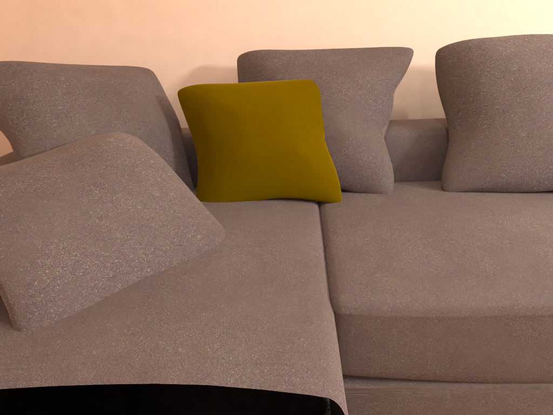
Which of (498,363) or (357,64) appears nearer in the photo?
(498,363)

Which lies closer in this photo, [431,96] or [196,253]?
[196,253]

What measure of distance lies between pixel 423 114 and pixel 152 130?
1.37m

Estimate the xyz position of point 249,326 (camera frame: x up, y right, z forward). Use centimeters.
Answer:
(-26, -6, 104)

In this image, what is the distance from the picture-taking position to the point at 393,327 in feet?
3.83

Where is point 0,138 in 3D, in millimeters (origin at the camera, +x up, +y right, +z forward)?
(368, -1474, 2560)

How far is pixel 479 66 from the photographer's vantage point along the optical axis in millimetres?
1808

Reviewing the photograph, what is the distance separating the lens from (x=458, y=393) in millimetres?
1238

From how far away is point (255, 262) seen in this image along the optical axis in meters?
1.32

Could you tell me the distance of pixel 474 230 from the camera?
1433 millimetres

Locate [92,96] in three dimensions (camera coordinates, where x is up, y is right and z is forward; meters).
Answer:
(0.40, -0.66, 1.72)

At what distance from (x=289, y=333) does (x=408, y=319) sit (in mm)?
320

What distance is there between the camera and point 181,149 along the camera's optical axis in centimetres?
200

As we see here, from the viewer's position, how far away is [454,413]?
4.14 ft

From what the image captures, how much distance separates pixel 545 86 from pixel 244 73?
118 centimetres

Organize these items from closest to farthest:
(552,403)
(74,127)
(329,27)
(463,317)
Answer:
(463,317) → (552,403) → (74,127) → (329,27)

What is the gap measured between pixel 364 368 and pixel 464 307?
29 cm

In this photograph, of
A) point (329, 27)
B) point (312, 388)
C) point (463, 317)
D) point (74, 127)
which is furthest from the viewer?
point (329, 27)

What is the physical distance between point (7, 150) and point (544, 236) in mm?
2555

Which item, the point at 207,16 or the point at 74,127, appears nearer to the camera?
the point at 74,127

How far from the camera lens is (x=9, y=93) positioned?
161 cm

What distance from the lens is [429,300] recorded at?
3.80 ft

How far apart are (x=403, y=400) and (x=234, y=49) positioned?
177 cm
